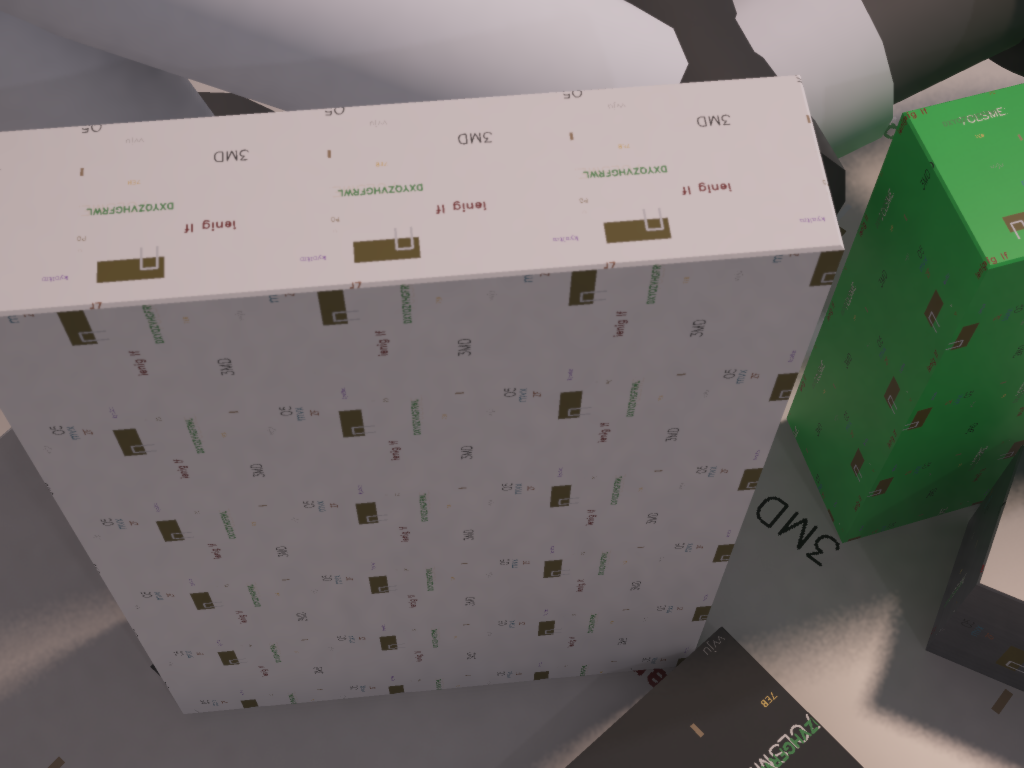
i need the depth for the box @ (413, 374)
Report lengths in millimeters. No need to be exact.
362 millimeters

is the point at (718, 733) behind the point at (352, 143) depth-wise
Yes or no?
yes

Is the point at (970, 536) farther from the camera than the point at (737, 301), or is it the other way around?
the point at (970, 536)

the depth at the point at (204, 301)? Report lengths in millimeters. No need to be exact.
325 millimeters

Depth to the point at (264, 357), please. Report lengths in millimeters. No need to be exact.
348 millimeters

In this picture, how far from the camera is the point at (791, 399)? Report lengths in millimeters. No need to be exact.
645 millimeters

